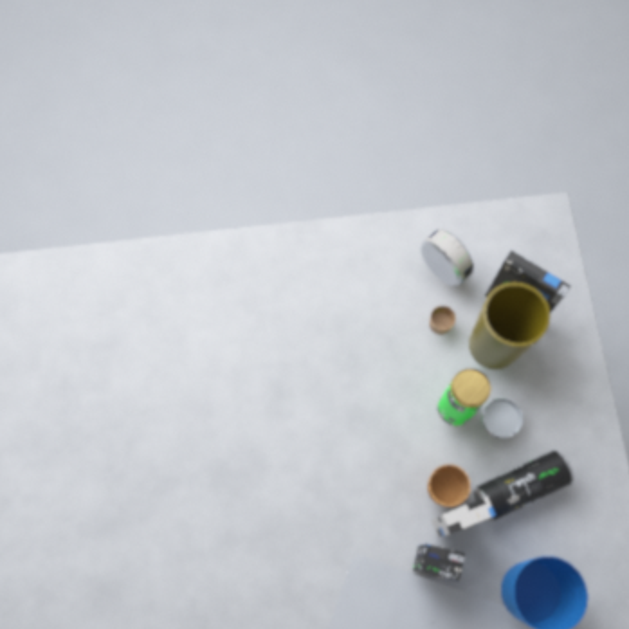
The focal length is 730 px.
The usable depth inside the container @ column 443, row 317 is 2.6 centimetres.
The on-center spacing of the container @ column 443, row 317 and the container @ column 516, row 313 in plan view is 8.7 centimetres.
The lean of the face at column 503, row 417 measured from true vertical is 90 degrees.
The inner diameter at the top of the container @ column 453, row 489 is 5.4 centimetres.
